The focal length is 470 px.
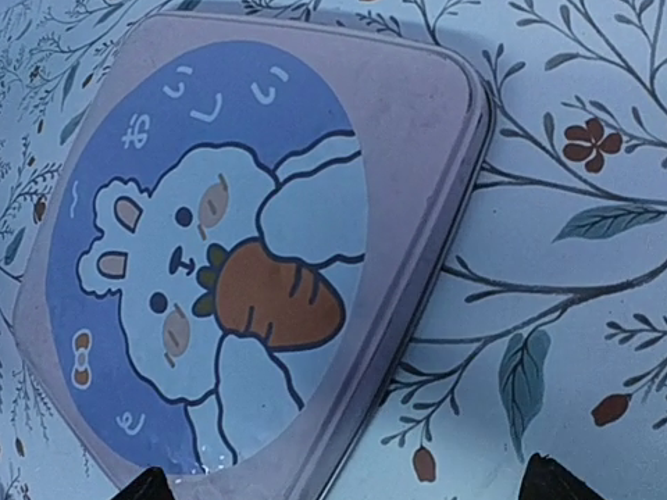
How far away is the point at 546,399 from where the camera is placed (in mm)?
105

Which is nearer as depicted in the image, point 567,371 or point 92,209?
point 567,371

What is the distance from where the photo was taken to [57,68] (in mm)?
260

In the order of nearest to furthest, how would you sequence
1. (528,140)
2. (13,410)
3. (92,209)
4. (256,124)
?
(528,140)
(256,124)
(92,209)
(13,410)

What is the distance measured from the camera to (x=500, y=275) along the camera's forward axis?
116mm

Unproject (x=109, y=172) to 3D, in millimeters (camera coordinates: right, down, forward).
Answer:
(-98, -34, 189)

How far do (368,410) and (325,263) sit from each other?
4.2 cm

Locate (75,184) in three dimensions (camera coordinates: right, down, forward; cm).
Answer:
(-12.2, -3.1, 20.0)

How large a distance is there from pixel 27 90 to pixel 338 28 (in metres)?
0.263

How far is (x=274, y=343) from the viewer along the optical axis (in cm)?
13.4

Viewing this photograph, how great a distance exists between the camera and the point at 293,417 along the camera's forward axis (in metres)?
0.126

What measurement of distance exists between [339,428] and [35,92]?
0.299 m

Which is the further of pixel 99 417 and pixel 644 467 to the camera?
pixel 99 417

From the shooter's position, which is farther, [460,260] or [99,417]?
[99,417]

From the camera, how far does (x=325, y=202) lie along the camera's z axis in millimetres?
135

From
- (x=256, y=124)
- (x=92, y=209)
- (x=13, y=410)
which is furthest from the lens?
(x=13, y=410)

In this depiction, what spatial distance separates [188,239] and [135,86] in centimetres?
8.7

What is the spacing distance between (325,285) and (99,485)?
0.141 metres

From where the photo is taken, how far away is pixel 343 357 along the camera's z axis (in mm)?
122

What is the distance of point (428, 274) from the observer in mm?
121

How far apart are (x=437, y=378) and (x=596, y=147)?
0.074m

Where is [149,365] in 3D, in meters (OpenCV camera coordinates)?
(-0.066, 0.041, 0.157)

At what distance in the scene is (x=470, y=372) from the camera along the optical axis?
0.115 meters
